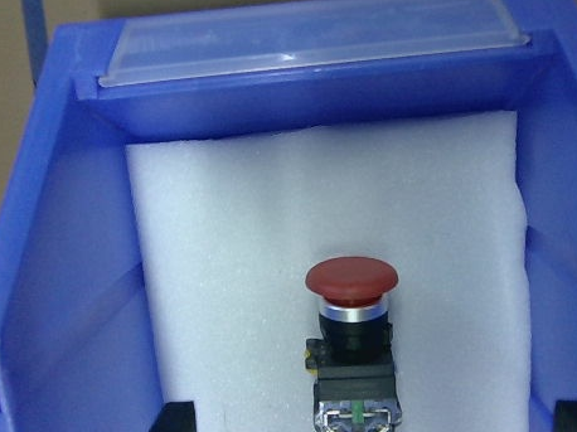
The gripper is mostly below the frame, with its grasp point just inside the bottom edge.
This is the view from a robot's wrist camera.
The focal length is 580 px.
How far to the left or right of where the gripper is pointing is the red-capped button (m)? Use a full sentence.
I need to move sideways to line up with the red-capped button, and the move is 0.007 meters left.
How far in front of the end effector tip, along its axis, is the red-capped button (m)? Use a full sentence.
Counting only the direction the gripper points, the red-capped button is ahead of the jaw tips by 0.074 meters.
